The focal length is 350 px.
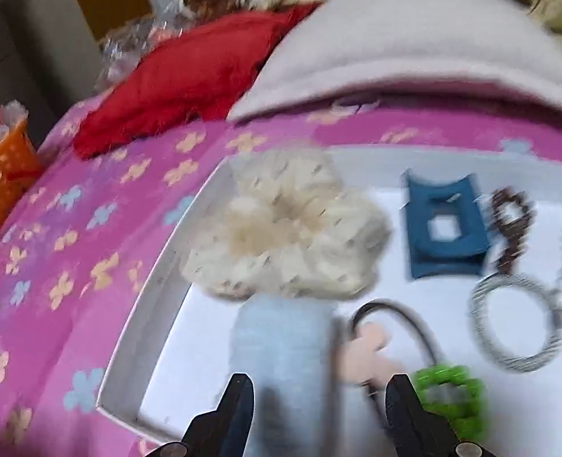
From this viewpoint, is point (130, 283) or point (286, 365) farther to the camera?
point (130, 283)

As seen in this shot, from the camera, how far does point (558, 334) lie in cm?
13.8

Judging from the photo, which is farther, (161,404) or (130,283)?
(130,283)

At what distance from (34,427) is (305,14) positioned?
529mm

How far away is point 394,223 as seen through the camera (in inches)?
8.85

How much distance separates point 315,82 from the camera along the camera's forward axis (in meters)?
0.34

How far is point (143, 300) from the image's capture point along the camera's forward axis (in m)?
0.20

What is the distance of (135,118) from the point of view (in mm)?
469

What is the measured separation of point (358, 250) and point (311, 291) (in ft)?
0.11

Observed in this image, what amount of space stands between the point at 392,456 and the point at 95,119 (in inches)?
23.79

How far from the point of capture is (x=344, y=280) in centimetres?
18.2

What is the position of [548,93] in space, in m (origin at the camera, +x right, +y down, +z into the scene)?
(0.240, -0.142, 0.244)

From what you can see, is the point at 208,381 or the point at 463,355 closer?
the point at 463,355

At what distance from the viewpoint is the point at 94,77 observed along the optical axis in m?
1.32

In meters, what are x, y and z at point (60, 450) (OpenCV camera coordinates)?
(-0.156, 0.138, 0.170)

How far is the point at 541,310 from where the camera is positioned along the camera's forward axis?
15.2cm

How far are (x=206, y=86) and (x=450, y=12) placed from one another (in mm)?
303
